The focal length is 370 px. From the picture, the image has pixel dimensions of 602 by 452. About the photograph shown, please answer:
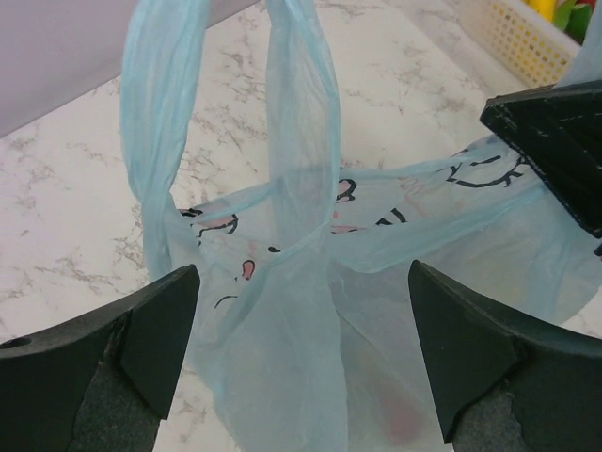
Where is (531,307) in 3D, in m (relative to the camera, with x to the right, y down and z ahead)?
(0.126, 0.045, 0.204)

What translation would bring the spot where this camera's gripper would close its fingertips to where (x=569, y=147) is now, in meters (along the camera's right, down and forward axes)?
(0.117, -0.054, 0.011)

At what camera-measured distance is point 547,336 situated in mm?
82

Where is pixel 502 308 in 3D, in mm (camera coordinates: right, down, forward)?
(54, 22, 100)

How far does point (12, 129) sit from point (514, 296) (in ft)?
2.204

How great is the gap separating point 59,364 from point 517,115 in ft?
0.644

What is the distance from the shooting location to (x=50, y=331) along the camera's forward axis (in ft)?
0.270

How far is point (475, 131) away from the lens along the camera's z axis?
0.457 metres

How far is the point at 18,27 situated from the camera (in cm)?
45.8

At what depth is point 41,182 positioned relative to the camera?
0.499 m

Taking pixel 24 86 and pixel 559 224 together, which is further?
pixel 24 86

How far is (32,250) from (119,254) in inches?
4.75

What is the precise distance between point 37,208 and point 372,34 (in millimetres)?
523

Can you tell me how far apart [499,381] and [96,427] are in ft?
0.289

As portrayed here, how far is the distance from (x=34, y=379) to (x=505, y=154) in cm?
20.7

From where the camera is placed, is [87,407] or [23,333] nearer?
[87,407]

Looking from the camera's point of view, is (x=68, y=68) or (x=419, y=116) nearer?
(x=419, y=116)

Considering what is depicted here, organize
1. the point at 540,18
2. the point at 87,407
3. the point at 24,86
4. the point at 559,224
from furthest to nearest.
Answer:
the point at 24,86, the point at 540,18, the point at 559,224, the point at 87,407

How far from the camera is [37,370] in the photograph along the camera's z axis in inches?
2.39

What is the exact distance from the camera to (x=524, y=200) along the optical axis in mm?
189

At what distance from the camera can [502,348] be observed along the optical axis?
80mm

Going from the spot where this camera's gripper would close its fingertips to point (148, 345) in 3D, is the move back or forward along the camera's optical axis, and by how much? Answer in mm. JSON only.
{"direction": "back", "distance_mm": 47}

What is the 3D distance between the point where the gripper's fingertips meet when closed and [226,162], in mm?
360

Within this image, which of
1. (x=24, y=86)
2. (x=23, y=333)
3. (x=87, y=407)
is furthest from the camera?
(x=24, y=86)

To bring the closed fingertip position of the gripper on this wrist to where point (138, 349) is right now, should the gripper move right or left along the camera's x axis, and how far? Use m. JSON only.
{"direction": "left", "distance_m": 0.042}

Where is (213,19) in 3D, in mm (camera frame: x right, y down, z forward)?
(-145, -326, 572)

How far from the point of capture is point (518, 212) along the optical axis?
19.2 centimetres
